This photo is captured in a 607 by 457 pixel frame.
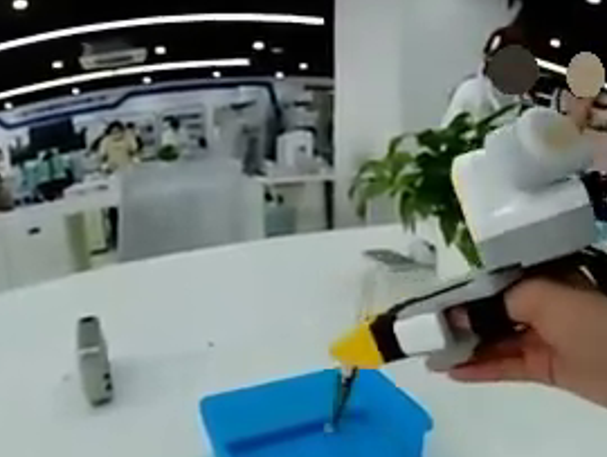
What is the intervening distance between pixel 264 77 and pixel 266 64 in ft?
0.576

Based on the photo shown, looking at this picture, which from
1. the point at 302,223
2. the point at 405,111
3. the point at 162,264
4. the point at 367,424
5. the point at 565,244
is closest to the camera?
the point at 565,244

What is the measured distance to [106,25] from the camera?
14.623 feet

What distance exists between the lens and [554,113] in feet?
0.704

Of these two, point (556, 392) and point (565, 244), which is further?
point (556, 392)

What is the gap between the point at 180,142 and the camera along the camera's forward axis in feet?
18.365

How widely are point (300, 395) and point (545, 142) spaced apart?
1.036ft

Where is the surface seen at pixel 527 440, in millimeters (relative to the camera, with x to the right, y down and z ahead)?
(214, 193, 380)

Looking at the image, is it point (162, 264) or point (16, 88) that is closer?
point (162, 264)

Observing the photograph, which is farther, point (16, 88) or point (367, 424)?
point (16, 88)

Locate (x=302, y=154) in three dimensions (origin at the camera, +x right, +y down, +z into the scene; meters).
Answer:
(-0.016, -0.630, 3.976)

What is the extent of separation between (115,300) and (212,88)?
5.188m

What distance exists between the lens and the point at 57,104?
5196 mm

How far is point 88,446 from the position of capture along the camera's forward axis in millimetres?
404

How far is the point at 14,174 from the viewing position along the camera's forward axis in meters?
4.951

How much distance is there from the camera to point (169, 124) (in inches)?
218.52

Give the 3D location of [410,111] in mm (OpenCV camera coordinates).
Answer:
(742, -876, 3328)

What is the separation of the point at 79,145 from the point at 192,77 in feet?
5.066

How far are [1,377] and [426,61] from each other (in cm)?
332.9

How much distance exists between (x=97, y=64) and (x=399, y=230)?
528.7 cm

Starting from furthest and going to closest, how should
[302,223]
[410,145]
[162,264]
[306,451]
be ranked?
[302,223] > [162,264] > [410,145] > [306,451]

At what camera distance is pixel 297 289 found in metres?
0.834

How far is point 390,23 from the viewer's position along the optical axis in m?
3.280
